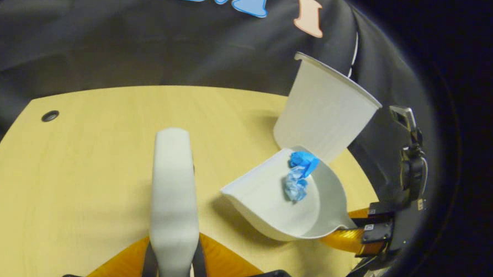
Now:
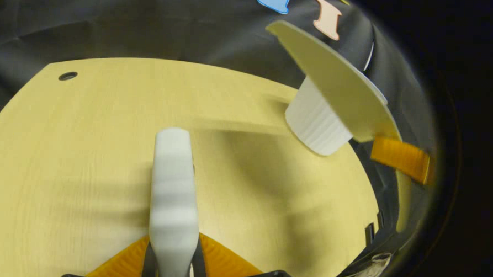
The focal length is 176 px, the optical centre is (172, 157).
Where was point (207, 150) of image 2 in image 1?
hidden
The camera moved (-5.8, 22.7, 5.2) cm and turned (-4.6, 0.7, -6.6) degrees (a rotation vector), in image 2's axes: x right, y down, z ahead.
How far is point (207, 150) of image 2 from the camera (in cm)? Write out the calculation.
In image 1: hidden, so can't triangulate
Estimated depth ≈ 28.6 cm
